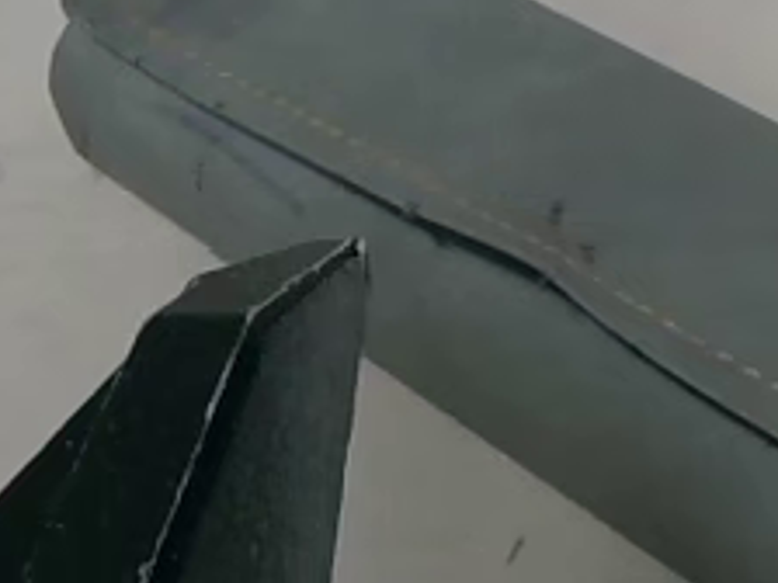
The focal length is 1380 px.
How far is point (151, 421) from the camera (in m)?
0.072
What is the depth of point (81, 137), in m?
0.193
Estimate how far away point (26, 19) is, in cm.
23.0
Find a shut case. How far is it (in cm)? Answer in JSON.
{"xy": [581, 286], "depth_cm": 15.6}
